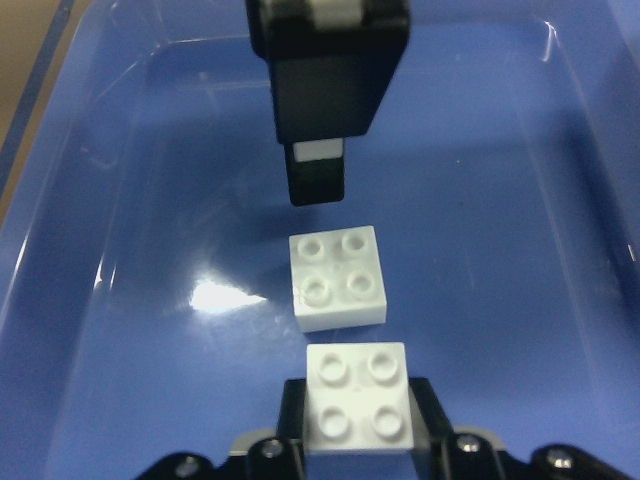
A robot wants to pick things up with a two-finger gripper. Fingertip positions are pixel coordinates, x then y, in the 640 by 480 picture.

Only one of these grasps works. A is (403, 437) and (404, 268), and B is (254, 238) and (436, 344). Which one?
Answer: B

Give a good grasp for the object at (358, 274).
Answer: [[269, 294], [409, 276]]

